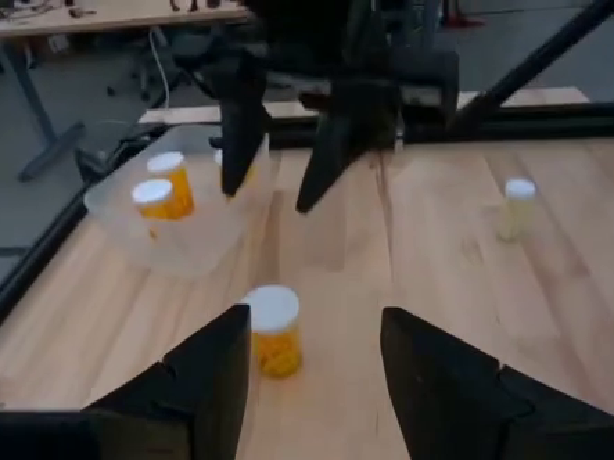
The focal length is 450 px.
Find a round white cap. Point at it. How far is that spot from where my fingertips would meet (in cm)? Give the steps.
Where the fingertips would meet: pixel (324, 332), depth ≈ 11.0 cm
Round white cap: pixel (164, 161), depth ≈ 53.6 cm
Forward = object depth - fingertip depth = 53.6 - 11.0 = 42.6 cm
Right of the fingertips ≈ -15.2 cm
Down from the fingertips ≈ -12.9 cm
Straight-line distance = sqrt(forward^2 + right^2 + down^2) = sqrt(42.6^2 + (-15.2)^2 + (-12.9)^2) = 47.0 cm
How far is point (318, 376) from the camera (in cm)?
36.5
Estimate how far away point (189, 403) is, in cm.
6.2
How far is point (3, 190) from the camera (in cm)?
274.4
